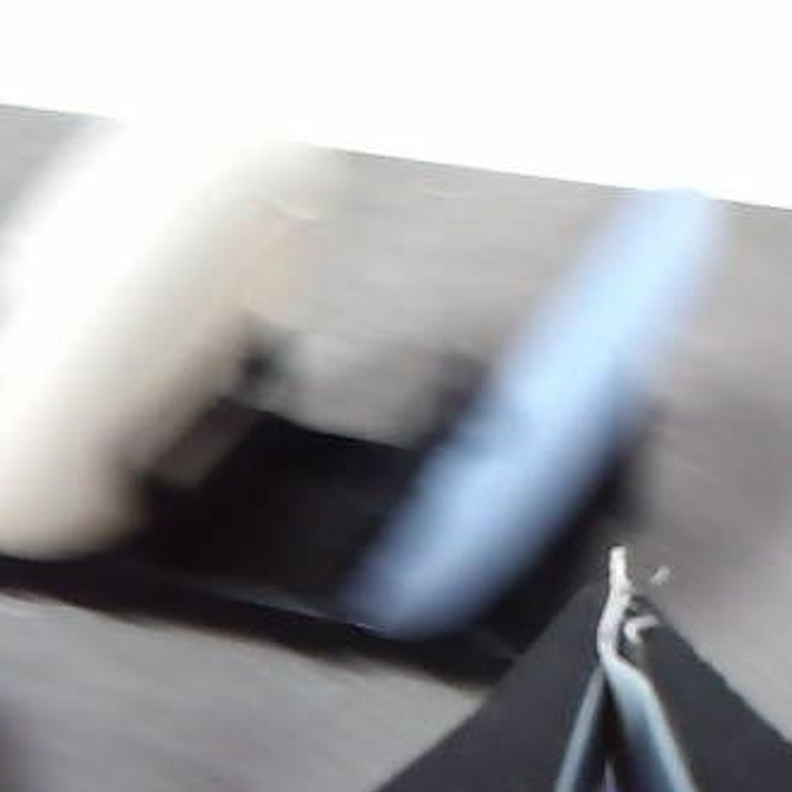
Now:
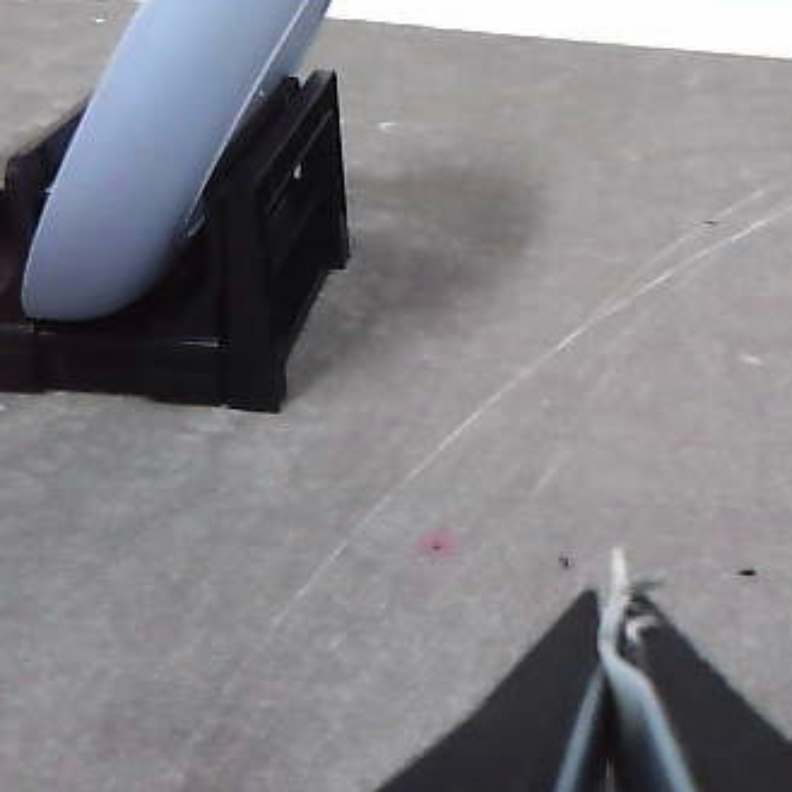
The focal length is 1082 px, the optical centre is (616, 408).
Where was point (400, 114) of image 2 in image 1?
[707, 326]
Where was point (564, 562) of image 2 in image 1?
out of view
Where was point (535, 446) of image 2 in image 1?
out of view
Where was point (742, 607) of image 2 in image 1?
out of view
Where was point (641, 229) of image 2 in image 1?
out of view
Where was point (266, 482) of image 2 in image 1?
out of view
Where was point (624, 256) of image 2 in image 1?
out of view
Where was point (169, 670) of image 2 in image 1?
out of view
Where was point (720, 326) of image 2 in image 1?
out of view
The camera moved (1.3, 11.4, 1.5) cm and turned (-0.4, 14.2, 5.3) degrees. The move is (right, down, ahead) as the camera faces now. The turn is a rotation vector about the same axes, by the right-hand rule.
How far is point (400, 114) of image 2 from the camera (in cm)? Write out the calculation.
In image 1: (707, 326)
Lens distortion: small
With the camera's turn undone = (707, 326) rotated by (0.4, -14.2, -5.3) degrees = (429, 322)
Parallax in y = 322 - 114 = 208 px
Pixels from centre = 322 - 408 = -86 px
Depth = (focal length * move down - pixels from centre * move ahead) / parallax = (1082 * 11.4 - (-86) * 1.5) / 208 = (12334.8 - (-129)) / 208 = 12463.8 / 208 = 59.9 cm
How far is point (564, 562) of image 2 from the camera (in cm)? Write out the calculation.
In image 1: out of view, so can't triangulate
Depth by eye ≈ 31.1 cm
